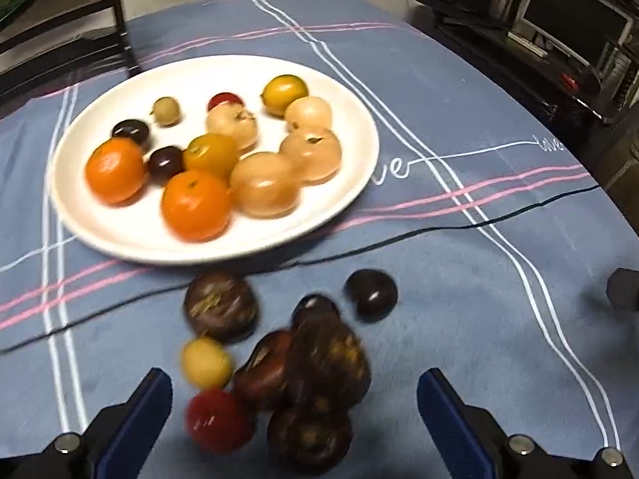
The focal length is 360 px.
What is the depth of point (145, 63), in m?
0.36
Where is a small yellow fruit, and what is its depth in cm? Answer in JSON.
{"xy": [208, 366], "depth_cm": 16.9}
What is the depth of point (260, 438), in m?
0.17
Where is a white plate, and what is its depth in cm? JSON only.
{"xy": [134, 232], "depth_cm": 21.8}
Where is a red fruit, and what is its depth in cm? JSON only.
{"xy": [217, 423], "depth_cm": 15.0}
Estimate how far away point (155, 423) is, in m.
0.10
